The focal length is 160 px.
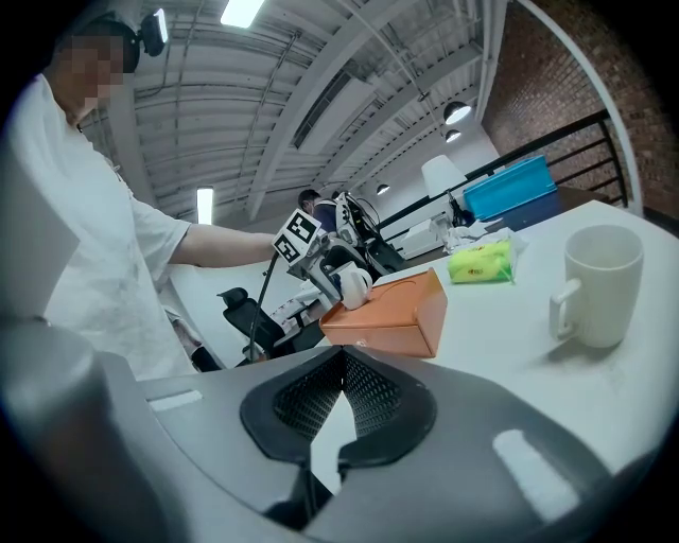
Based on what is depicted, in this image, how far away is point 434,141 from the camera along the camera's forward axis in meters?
3.575

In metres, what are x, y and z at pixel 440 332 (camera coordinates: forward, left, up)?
(0.222, -0.162, -0.108)

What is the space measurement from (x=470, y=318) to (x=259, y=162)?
134.16 inches

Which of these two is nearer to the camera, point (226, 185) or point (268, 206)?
point (226, 185)

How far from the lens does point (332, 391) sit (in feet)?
0.291

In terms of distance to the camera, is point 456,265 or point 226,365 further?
point 226,365

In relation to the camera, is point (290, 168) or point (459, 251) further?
point (290, 168)

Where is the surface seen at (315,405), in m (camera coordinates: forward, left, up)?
(0.072, 0.014, -0.078)

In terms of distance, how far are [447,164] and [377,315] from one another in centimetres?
84.9

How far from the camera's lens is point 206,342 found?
237.6cm

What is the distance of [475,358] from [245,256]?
439 millimetres

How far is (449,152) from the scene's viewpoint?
3481mm

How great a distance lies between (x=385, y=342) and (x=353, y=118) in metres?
3.600

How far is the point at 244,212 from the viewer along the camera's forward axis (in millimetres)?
3567

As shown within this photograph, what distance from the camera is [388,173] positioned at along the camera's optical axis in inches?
179.90

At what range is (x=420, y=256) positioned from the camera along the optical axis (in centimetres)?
67.5

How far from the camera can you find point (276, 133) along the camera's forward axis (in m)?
1.906
